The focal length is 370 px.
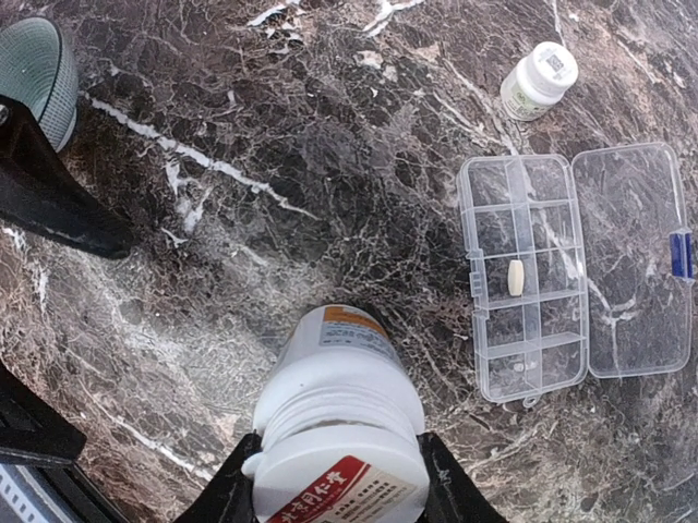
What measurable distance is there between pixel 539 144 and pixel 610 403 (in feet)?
0.56

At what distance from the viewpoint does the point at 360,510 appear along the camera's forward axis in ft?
0.23

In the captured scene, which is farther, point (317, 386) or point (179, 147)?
point (179, 147)

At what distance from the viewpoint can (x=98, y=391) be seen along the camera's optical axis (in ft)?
0.64

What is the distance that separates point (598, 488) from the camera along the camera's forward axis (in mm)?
186

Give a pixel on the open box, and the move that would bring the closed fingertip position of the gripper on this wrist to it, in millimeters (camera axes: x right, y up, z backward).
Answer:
[630, 262], offset (185, 52, -94)

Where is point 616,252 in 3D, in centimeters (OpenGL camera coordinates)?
(17.3, 0.6, -18.8)

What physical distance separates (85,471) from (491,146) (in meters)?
0.34

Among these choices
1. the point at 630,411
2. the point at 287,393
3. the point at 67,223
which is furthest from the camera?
the point at 630,411

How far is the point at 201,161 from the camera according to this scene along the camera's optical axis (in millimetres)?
194

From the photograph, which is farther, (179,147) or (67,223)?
(179,147)

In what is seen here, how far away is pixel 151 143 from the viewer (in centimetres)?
19.5

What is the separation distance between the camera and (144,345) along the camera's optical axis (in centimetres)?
19.3

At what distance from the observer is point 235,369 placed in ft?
0.63

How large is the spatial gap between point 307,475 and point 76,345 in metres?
0.21

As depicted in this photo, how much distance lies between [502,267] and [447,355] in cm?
5.6

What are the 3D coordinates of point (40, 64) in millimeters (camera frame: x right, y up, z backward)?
(-157, 104, -134)

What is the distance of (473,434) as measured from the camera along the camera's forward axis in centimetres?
18.9
